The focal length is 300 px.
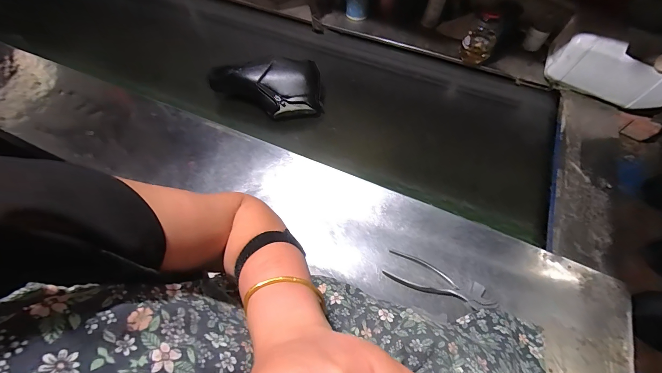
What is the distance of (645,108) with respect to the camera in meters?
0.723

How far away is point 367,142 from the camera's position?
2.434ft

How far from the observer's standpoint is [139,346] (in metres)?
0.191

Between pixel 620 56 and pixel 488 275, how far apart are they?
0.611 metres

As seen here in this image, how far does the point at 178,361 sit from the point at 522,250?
1.864 feet

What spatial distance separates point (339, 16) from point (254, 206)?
0.817 metres

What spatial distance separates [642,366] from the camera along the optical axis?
0.530m

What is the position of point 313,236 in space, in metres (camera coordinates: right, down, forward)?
(-0.034, 0.099, 0.585)

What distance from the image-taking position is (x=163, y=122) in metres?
0.703

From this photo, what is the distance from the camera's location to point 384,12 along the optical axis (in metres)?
0.976

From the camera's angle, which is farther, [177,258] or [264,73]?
[264,73]

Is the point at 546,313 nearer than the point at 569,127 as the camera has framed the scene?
Yes

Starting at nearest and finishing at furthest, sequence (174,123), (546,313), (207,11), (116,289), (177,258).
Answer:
1. (116,289)
2. (177,258)
3. (546,313)
4. (174,123)
5. (207,11)

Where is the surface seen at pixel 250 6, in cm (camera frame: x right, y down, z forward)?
(-26.3, -58.7, 96.9)

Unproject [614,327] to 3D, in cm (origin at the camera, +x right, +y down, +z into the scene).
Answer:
(47.3, 23.5, 49.4)

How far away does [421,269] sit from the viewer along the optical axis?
0.539 m

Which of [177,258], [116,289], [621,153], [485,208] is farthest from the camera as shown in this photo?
[621,153]

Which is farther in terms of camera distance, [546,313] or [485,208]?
[485,208]

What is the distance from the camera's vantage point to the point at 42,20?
3.795 ft

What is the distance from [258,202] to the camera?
36.0cm

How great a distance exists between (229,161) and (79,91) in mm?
478

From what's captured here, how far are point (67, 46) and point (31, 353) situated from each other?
4.659ft

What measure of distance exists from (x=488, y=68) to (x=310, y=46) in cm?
52.1
